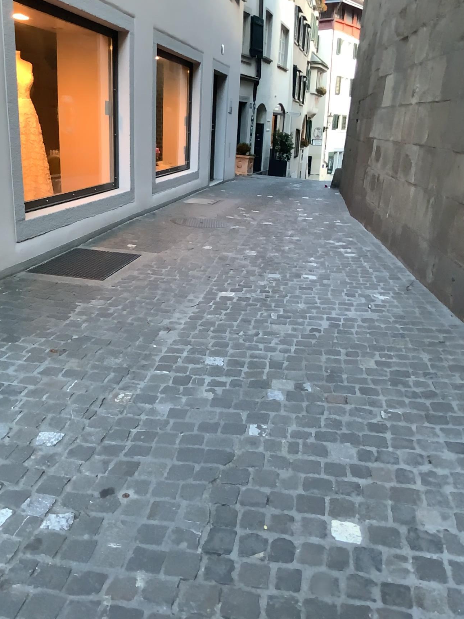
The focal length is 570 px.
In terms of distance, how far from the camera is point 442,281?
411cm

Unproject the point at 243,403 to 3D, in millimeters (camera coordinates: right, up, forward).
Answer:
(50, -420, 2597)

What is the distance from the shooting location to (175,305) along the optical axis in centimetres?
386

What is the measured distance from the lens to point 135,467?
83.3 inches

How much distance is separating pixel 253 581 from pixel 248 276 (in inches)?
125

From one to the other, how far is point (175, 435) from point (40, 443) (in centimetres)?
52

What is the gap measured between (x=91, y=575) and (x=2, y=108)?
127 inches

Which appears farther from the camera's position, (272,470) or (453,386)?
(453,386)

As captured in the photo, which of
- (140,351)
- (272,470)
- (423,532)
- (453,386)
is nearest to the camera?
(423,532)

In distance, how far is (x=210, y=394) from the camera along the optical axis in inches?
105

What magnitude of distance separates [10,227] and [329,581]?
11.1 feet

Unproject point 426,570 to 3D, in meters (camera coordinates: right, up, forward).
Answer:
(0.55, -0.74, 1.66)

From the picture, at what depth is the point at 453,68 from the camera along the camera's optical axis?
14.0 ft

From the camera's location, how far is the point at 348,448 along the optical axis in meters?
2.24

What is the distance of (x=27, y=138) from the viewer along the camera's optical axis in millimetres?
4271

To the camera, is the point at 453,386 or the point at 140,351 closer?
the point at 453,386

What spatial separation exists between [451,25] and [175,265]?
2.85 metres

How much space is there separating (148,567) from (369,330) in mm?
2188

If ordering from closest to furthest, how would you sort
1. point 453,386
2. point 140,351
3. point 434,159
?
point 453,386
point 140,351
point 434,159

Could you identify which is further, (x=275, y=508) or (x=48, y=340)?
(x=48, y=340)

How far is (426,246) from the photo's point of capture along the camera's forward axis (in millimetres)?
4494

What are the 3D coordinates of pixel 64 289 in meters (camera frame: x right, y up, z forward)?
(-1.19, 0.14, 4.07)

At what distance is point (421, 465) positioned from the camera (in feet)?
7.01
